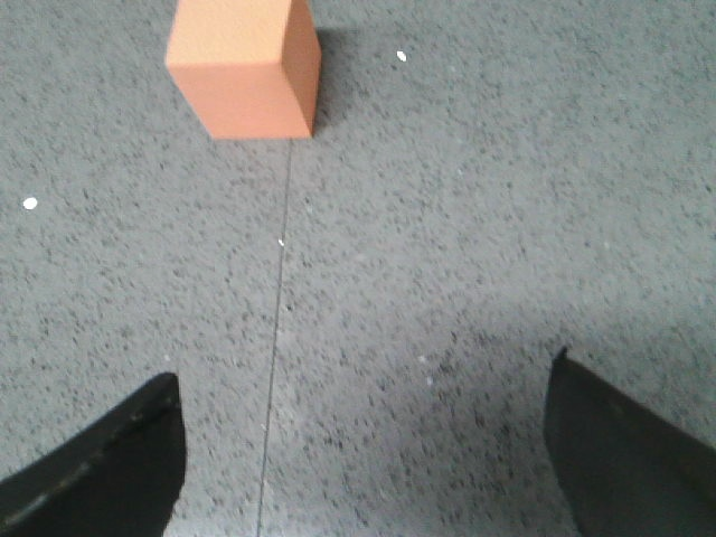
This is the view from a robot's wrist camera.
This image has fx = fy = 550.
Question: Say whether the orange block at pixel (242,56) is less than 10 cm from the pincer tips.
Answer: no

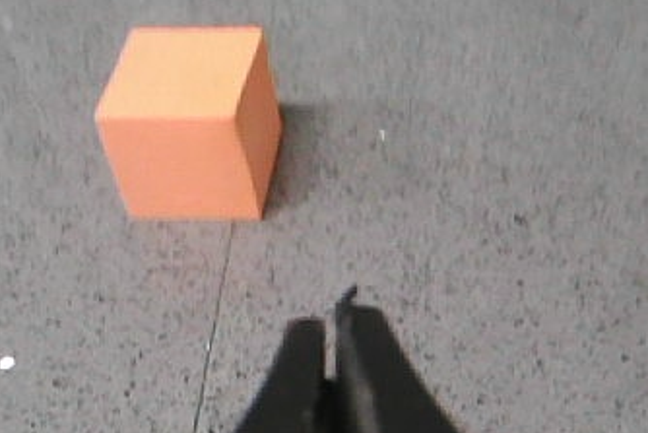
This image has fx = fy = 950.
Question: Say whether the orange block at pixel (191,125) is less than 10 cm from the pincer tips.
Answer: no

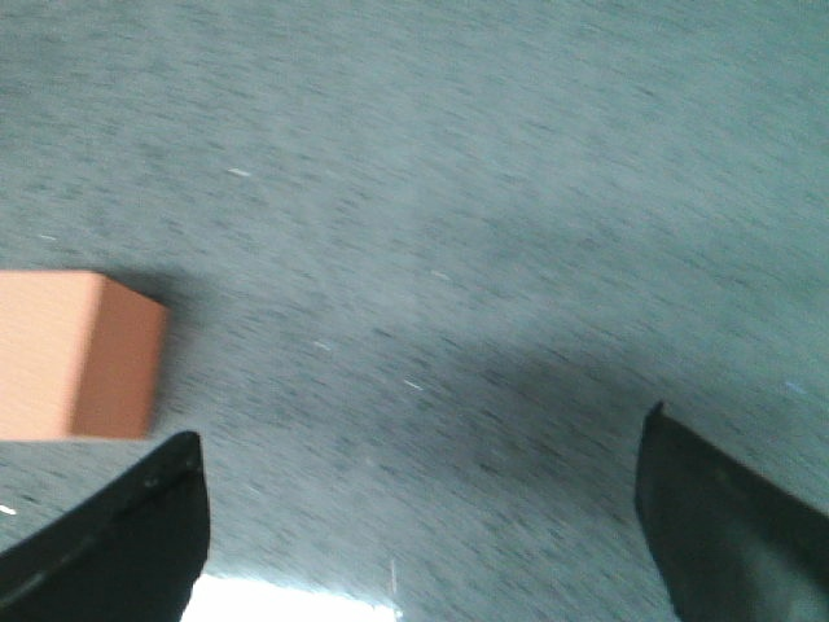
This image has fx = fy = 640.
Question: Say whether the orange block at pixel (82,337) is less than 30 cm from the pincer tips.
Answer: yes

